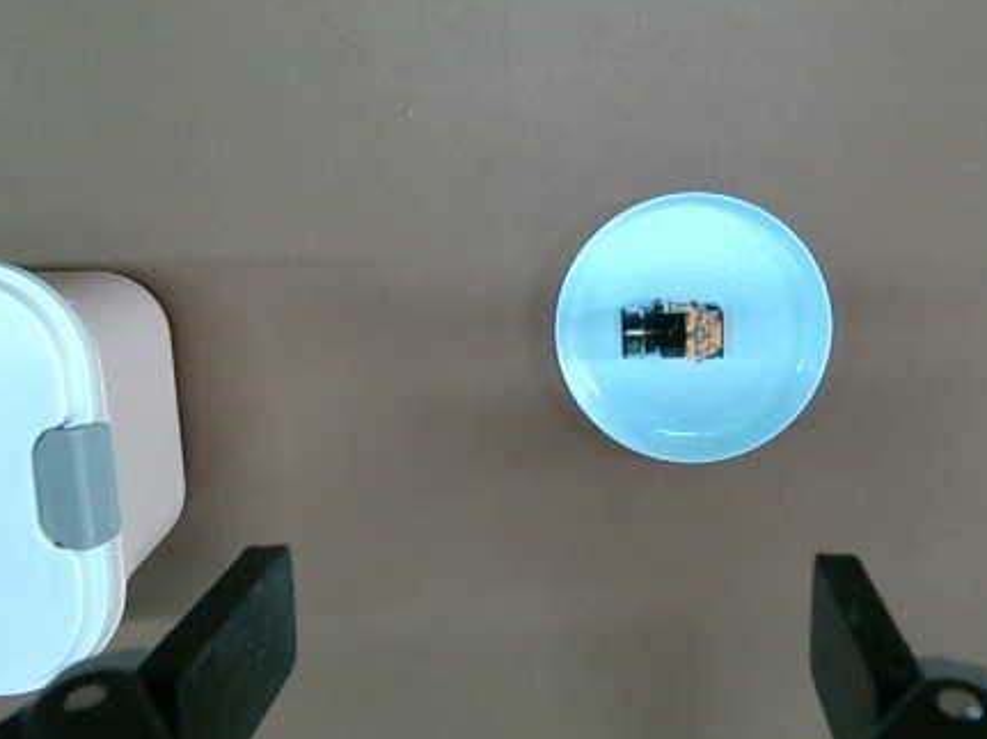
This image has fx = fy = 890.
Q: How big is the gap between the gripper tips and the box lid, in mm?
A: 445
Q: Which side of the fingers is the blue plate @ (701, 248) on, and how far over, in mm?
A: right by 70
Q: To point directly at the blue plate, which way does the arm need to shift in the wrist camera view, upward or downward?
A: up
Q: What's the approach distance from the fingertips to the blue plate, in mm?
A: 439
